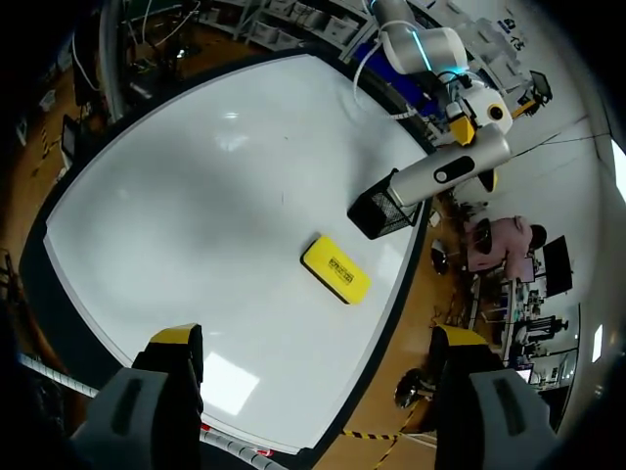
straight-line distance the silver inspection probe at (445, 173) to the whiteboard at (186, 205): 33.9cm
straight-line distance the point at (225, 383) to the point at (468, 285): 257.2cm
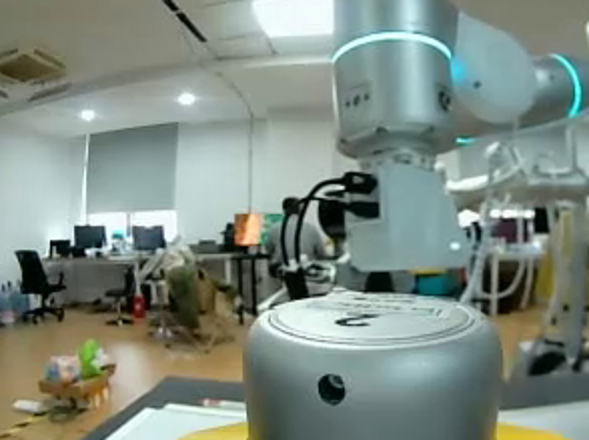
straight-line distance the point at (389, 129) to the point at (139, 189): 527.7cm
straight-line distance the point at (179, 319) to the point at (91, 145): 305.4cm
